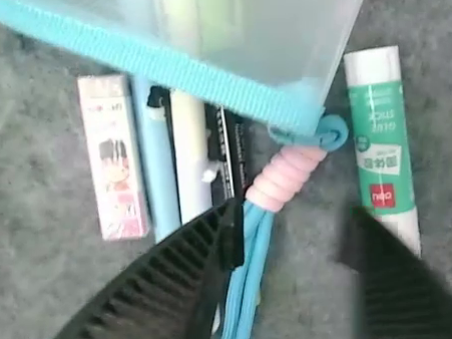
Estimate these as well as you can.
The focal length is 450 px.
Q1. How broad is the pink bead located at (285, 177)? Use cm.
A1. 1.6

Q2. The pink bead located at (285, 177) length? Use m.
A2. 0.030

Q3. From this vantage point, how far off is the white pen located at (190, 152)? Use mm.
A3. 175

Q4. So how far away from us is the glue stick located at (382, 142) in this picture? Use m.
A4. 0.171

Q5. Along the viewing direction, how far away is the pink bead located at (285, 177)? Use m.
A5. 0.170

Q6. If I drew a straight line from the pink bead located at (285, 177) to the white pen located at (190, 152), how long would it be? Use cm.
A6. 3.8

